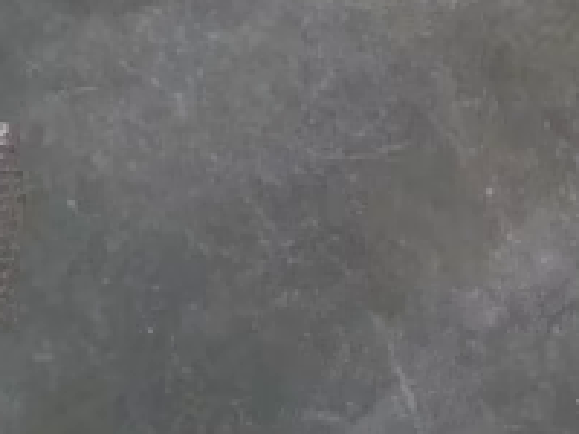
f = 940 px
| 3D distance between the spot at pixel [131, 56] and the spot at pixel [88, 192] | 4.4 cm. |
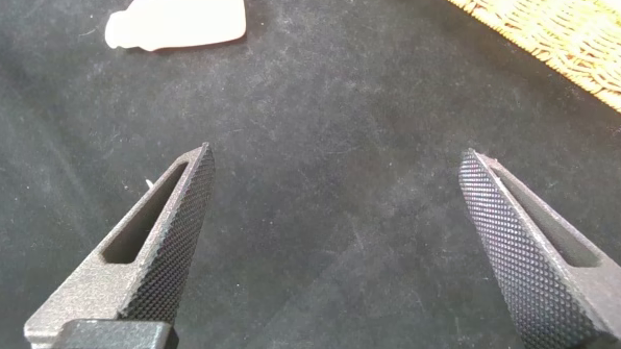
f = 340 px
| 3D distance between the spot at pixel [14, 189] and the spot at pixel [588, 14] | 43.1 cm. |
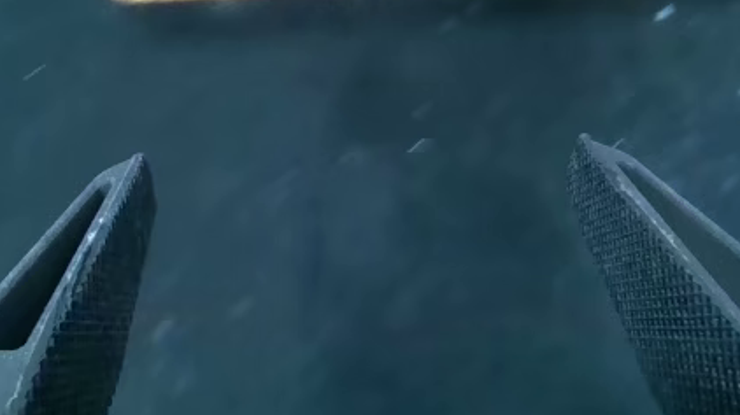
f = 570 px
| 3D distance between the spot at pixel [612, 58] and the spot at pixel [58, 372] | 30.9 cm. |
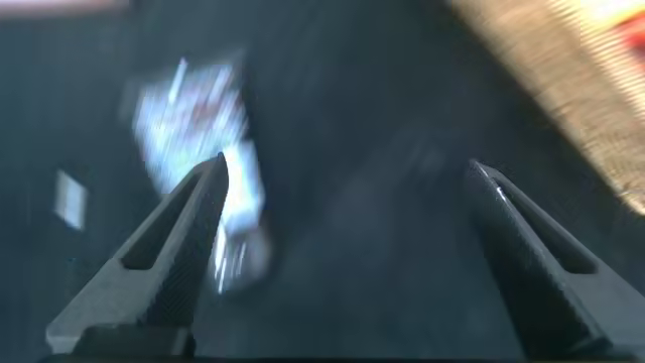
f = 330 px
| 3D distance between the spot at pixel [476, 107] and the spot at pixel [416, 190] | 7.2 cm. |
